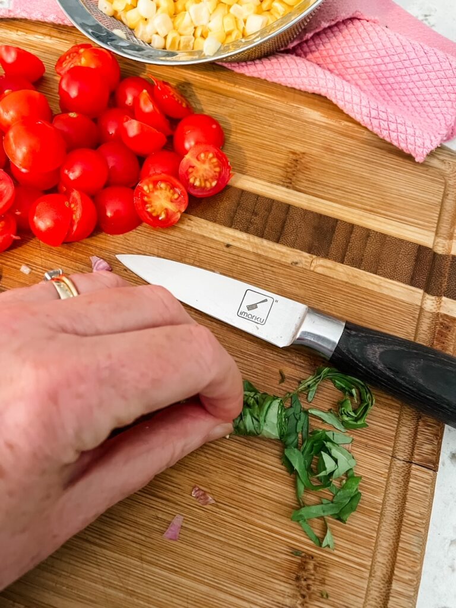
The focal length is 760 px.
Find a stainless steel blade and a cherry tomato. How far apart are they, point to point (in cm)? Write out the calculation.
Stainless steel blade: at (224, 298), depth ≈ 33.5 cm
Cherry tomato: at (91, 61), depth ≈ 37.6 cm
Gap across the image ≈ 13.5 cm
Depth gap = 37.6 − 33.5 = 4.1 cm
Distance = √(gap across the image² + depth gap²) = √(13.5² + 4.1²) = 14.1 cm
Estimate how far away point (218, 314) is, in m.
0.335
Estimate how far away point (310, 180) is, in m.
0.378
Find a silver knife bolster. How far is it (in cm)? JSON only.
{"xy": [320, 332], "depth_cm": 32.1}
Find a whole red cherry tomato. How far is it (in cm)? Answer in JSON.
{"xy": [34, 145], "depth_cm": 33.4}
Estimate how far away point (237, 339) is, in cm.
34.2
